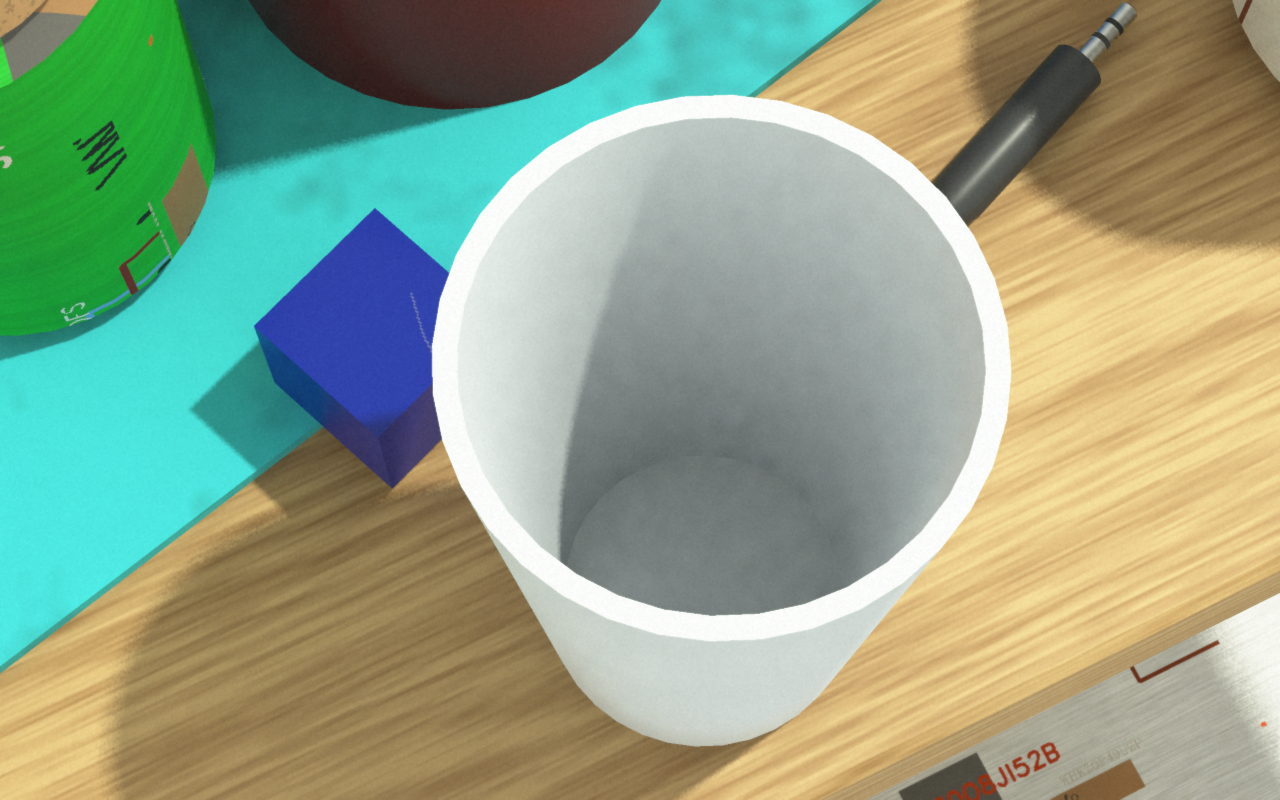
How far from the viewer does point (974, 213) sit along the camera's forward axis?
1.503 ft

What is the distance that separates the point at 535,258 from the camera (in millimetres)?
362

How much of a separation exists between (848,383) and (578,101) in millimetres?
91

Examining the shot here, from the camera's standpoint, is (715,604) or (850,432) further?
(715,604)

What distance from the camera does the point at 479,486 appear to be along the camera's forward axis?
0.336 metres

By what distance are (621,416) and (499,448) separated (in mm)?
53

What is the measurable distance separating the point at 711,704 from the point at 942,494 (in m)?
0.055

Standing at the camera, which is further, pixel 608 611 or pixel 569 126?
pixel 569 126

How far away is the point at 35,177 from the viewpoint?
0.399m

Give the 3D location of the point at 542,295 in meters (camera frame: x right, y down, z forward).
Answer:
(-0.013, -0.014, 0.372)

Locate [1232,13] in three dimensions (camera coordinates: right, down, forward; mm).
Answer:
(99, -65, 477)

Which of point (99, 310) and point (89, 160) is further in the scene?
point (99, 310)

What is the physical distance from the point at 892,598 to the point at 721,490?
10.1 cm

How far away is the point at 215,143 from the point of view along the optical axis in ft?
1.504

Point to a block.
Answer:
[363, 346]

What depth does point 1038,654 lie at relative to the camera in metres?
0.441

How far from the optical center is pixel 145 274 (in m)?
0.448

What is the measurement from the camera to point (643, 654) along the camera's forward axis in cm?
35.0
